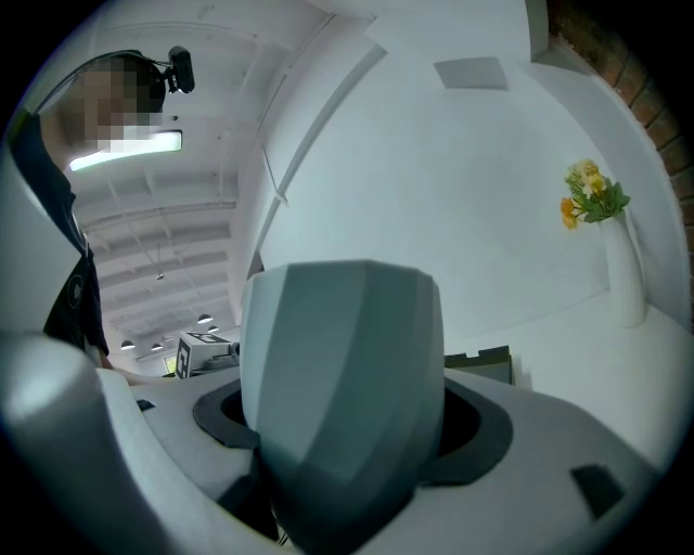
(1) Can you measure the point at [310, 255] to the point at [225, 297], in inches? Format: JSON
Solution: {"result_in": 245.7}
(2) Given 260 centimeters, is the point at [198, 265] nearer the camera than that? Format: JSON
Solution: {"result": false}
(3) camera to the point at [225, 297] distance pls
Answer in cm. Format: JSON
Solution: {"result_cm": 543.4}
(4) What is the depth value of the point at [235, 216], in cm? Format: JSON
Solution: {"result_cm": 250.3}
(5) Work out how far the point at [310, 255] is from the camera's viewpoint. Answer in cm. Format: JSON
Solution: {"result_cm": 114.0}
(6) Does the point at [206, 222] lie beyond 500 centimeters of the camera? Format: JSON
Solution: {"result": false}
